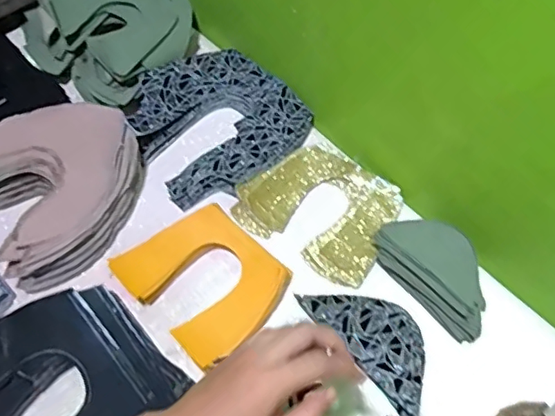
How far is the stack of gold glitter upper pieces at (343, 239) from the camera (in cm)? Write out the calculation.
Edges: (237, 188), (371, 269)
True size ≈ 17.5 cm
Apparent size = √((371 - 237)² + (269 - 188)²) = 157 px
Focal length ≈ 550 px
Distance from the camera = focal length × true size / apparent size = 550 × 17.5 / 157 = 61.3 cm
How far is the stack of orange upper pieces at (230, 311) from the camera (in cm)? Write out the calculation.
Edges: (161, 230), (256, 331)
True size ≈ 14.2 cm
Apparent size = √((256 - 161)² + (331 - 230)²) = 139 px
Distance from the camera = focal length × true size / apparent size = 550 × 14.2 / 139 = 56.2 cm
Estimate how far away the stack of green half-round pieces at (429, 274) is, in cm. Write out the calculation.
Edges: (376, 232), (480, 333)
True size ≈ 14.8 cm
Apparent size = √((480 - 376)² + (333 - 232)²) = 145 px
Distance from the camera = focal length × true size / apparent size = 550 × 14.8 / 145 = 56.1 cm
